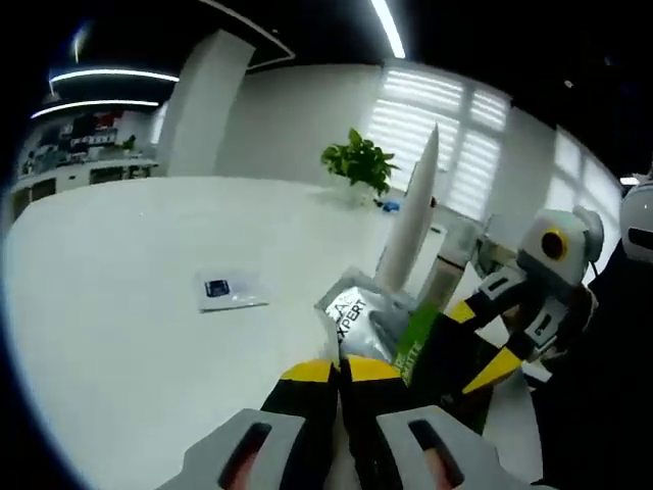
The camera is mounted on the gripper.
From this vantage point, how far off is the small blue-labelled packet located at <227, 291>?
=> 0.18 m
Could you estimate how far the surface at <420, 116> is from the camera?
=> 1.97 m
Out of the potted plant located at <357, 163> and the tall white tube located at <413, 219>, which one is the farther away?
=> the potted plant
